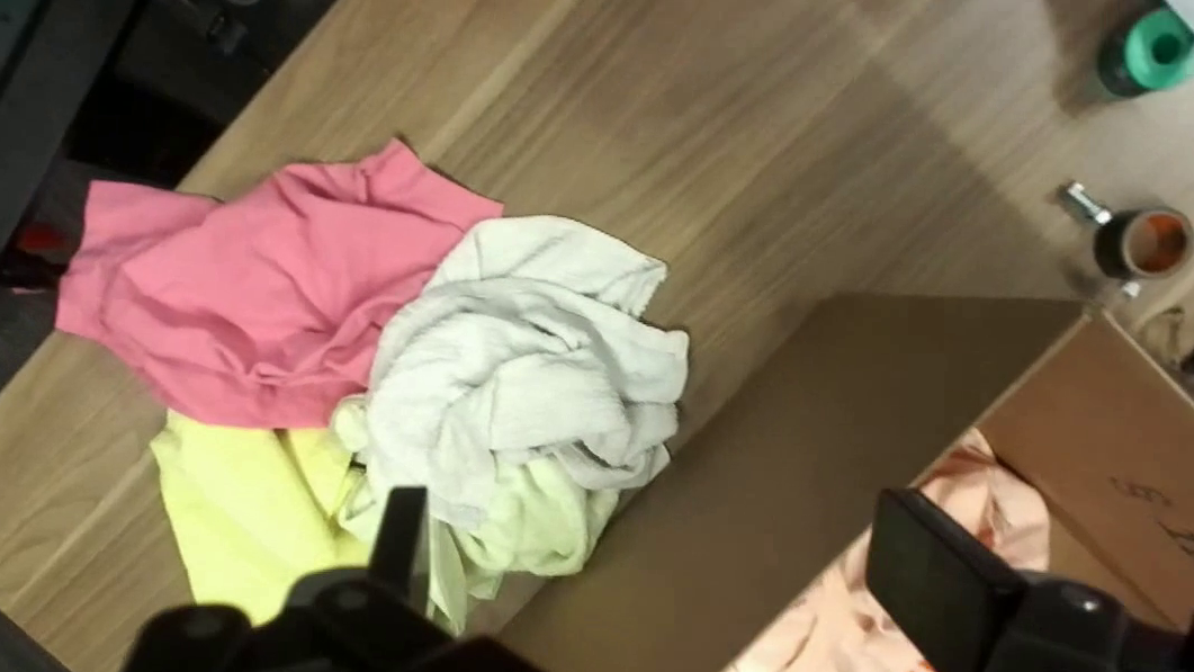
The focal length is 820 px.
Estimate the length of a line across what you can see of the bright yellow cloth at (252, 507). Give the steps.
Physical size ≈ 13.9 cm
Opposite edges: (173, 527), (351, 483)
Apparent size = √((351 - 173)² + (527 - 483)²) = 183 px
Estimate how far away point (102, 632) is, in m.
0.63
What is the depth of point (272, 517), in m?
0.56
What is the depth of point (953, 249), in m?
0.57
